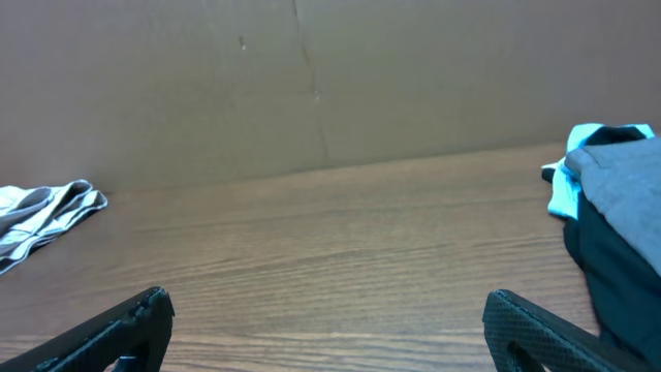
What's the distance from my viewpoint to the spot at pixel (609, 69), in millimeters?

The spot at pixel (609, 69) is at a depth of 525mm.

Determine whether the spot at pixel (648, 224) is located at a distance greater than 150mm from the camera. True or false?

true

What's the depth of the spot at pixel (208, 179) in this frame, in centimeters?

Along the camera's viewing axis, the spot at pixel (208, 179) is 69.2cm out.

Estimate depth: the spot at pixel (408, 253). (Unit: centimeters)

The camera is separated from the spot at pixel (408, 253) by 38.9cm.

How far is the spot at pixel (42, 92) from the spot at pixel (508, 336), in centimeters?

The distance from the spot at pixel (42, 92) to the spot at pixel (508, 336) is 83.6cm.

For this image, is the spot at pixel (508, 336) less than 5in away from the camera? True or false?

true

